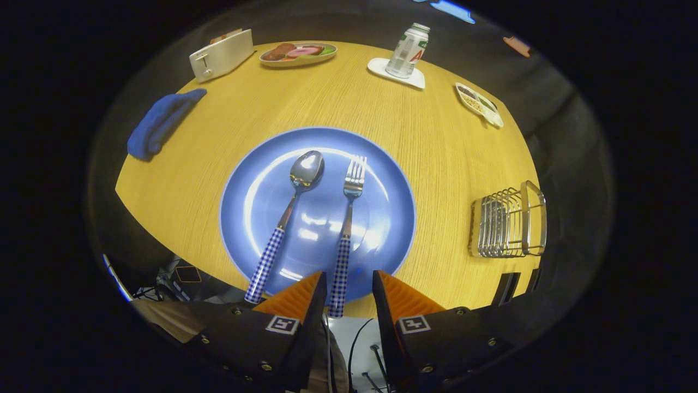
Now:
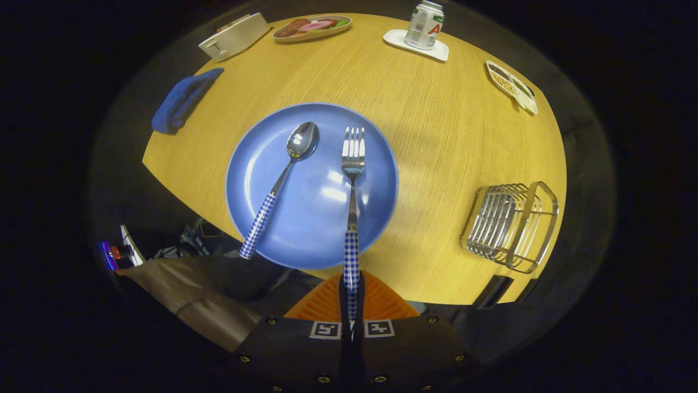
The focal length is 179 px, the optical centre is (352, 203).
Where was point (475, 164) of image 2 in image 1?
[465, 182]
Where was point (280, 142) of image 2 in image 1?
[281, 172]
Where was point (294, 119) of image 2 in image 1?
[294, 146]
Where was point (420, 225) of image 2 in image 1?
[434, 243]
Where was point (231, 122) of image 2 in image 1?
[218, 149]
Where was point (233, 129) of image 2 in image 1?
[221, 156]
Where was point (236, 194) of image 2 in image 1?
[234, 230]
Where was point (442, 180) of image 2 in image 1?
[443, 200]
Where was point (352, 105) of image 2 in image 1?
[351, 135]
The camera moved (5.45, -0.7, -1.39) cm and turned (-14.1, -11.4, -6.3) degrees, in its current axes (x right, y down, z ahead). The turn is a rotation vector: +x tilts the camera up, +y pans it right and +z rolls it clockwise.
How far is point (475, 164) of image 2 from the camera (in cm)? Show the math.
Same point in image 1: (465, 182)
Lens distortion: too large to triangulate
Depth by eye ≈ 19.2 cm
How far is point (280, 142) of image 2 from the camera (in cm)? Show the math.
Same point in image 1: (281, 172)
Lens distortion: too large to triangulate
Depth by eye ≈ 19.7 cm
